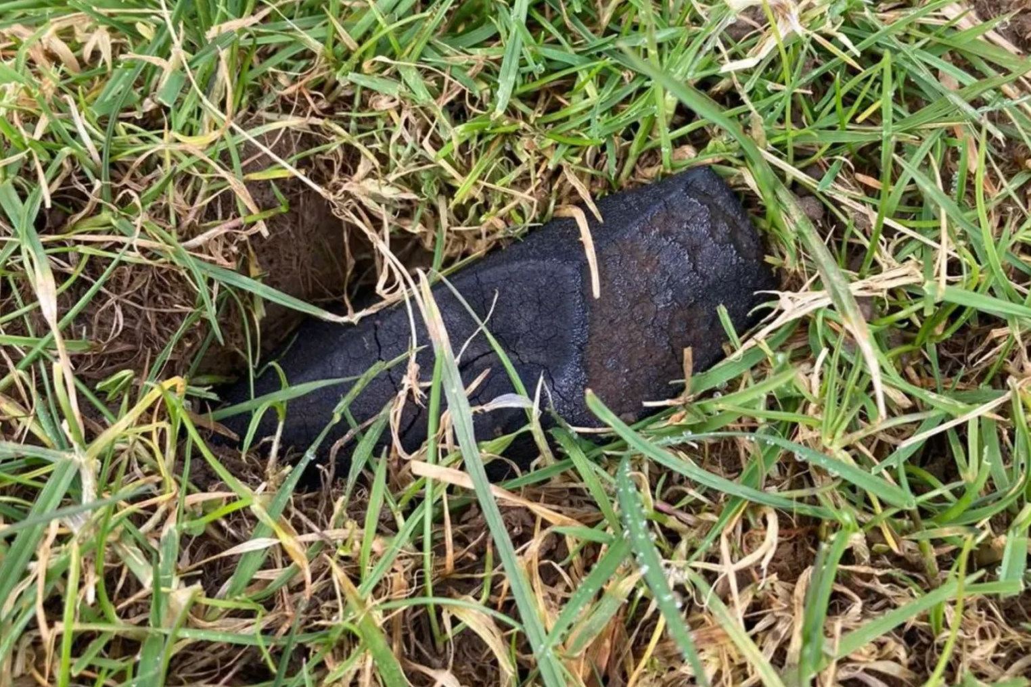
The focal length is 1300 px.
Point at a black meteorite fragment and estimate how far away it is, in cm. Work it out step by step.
Pixel: (555, 317)
Edge pixels: (229, 424), (761, 247)
Apparent span = √((761 − 229)² + (424 − 247)²) = 561 px
Real span ≈ 10.0 cm
Depth = focal length × real span ÷ apparent span = 1300 × 10.0 ÷ 561 = 23.2 cm
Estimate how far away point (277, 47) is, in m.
0.246
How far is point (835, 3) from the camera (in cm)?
23.7
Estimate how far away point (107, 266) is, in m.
0.239
